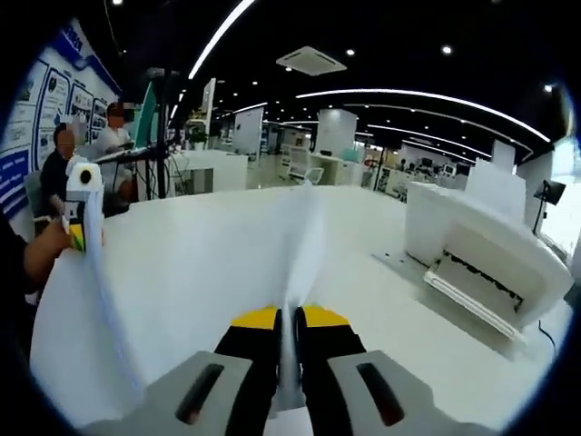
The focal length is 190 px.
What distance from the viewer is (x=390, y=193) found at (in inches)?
171.62

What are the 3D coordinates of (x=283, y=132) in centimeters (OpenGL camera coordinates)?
(-16.6, 250.4, -499.6)

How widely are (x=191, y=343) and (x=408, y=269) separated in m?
0.348

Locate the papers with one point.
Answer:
(304, 241)

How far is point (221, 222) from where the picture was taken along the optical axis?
1.264 feet

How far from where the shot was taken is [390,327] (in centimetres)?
17.8

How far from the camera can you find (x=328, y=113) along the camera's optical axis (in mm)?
4746

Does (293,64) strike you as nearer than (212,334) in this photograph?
No

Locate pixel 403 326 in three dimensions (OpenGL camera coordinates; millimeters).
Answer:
(139, -129, -177)

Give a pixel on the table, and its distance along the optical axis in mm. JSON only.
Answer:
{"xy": [210, 264], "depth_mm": 256}

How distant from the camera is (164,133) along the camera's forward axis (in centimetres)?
64.1

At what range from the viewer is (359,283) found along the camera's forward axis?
0.254 metres

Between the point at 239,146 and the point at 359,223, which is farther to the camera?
the point at 239,146

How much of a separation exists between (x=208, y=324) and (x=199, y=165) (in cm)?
189.8

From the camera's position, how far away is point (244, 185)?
6.713 feet

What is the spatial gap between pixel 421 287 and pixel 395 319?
101mm

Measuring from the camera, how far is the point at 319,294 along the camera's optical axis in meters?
0.229

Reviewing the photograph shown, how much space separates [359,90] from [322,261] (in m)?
4.560

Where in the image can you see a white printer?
(482,254)

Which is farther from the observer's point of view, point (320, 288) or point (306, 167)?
point (306, 167)
